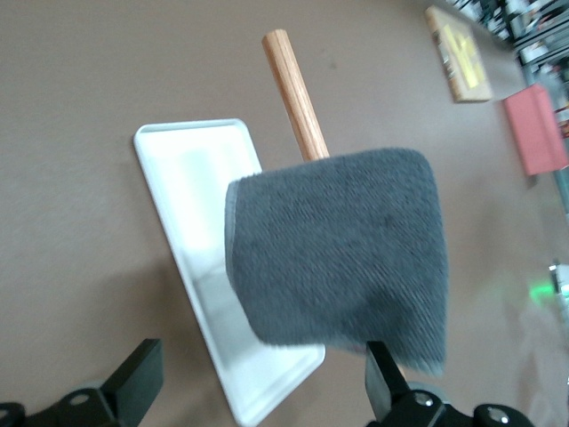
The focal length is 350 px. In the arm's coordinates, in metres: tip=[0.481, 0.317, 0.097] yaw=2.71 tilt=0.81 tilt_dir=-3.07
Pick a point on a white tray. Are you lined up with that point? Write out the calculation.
White tray: pixel (190, 159)
Going straight down, the gripper lands at: (265, 347)
Offset right in the picture ≈ 0.008 m (as if seen from straight overhead; perspective puts the point's pixel left of the landing spot)
Offset up in the picture ≈ 0.138 m
Picture right, in the arm's axes = (cos(yaw), sin(yaw)) = (cos(2.71), sin(2.71)) = (-0.908, 0.418)
Picture up, in the arm's axes = (-sin(yaw), cos(yaw)) = (-0.418, -0.908)
Move = offset right × picture right + offset up × picture up = 0.008 × (-0.908, 0.418) + 0.138 × (-0.418, -0.908) = (-0.065, -0.122) m
Target = tip + move = (0.481, 0.317) + (-0.065, -0.122) = (0.416, 0.195) m
Length of the move = √((-0.065)² + (-0.122)²) = 0.138 m
Lined up (within 0.02 m)? 0.138 ≥ 0.02, so no
